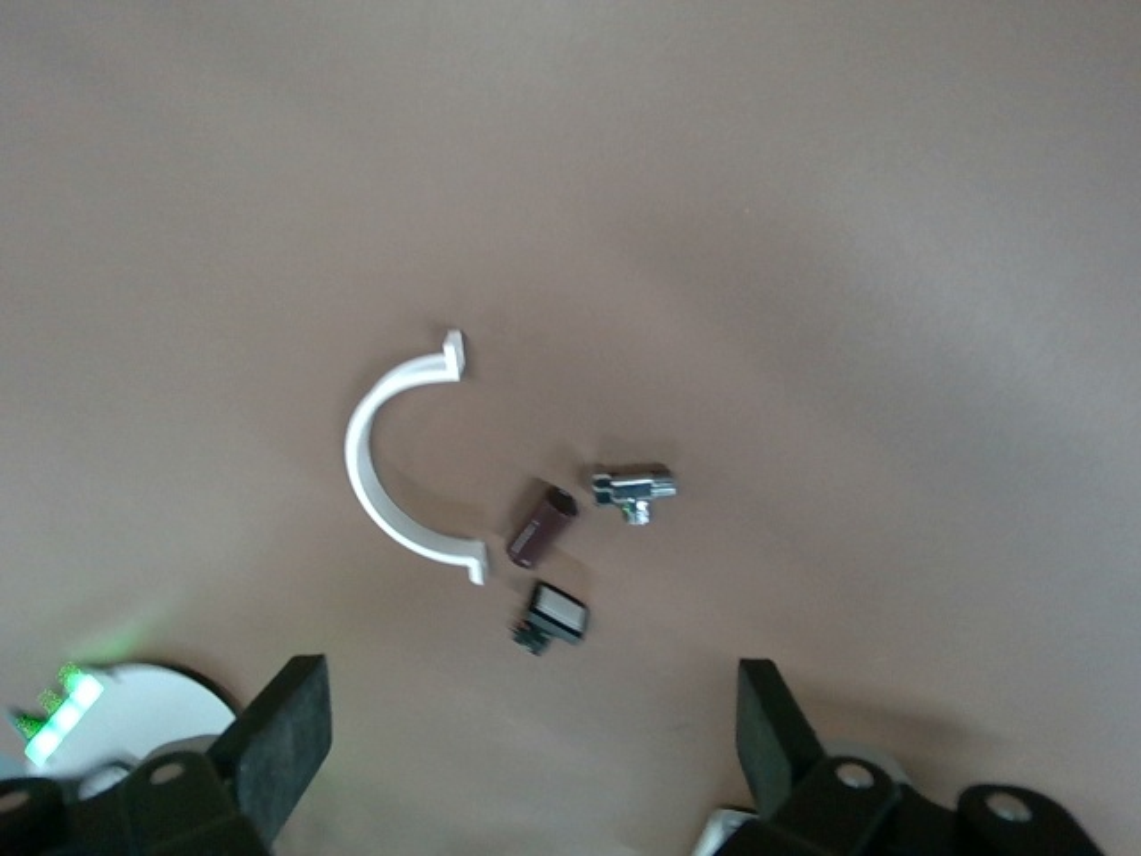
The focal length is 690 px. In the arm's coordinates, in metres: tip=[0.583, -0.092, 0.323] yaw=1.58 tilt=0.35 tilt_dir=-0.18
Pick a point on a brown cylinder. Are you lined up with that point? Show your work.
Brown cylinder: at (557, 507)
Where the gripper would land: (593, 321)
Gap right in the image ≈ -0.026 m
Gap up in the image ≈ -0.134 m
Image right, in the arm's axes = (cos(yaw), sin(yaw)) = (cos(1.58), sin(1.58)) = (-0.009, 1.000)
Image up, in the arm's axes = (-sin(yaw), cos(yaw)) = (-1.000, -0.009)
Move = gap right * image right + gap up * image up = -0.026 * (-0.009, 1.000) + (-0.134) * (-1.000, -0.009) = (0.134, -0.025) m
New position = tip + move = (0.583, -0.092) + (0.134, -0.025) = (0.717, -0.117) m
Length of the move = sqrt(0.134^2 + (-0.025)^2) = 0.136 m
Lined up (within 0.02 m)? 0.136 >= 0.02, so no
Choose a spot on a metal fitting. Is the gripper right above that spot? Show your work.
Metal fitting: at (628, 489)
Where the gripper would land: (593, 321)
Gap right in the image ≈ 0.026 m
Gap up in the image ≈ -0.120 m
Image right, in the arm's axes = (cos(yaw), sin(yaw)) = (cos(1.58), sin(1.58)) = (-0.009, 1.000)
Image up, in the arm's axes = (-sin(yaw), cos(yaw)) = (-1.000, -0.009)
Move = gap right * image right + gap up * image up = 0.026 * (-0.009, 1.000) + (-0.120) * (-1.000, -0.009) = (0.120, 0.027) m
New position = tip + move = (0.583, -0.092) + (0.120, 0.027) = (0.703, -0.065) m
Length of the move = sqrt(0.120^2 + 0.027^2) = 0.123 m
Lined up (within 0.02 m)? 0.123 >= 0.02, so no
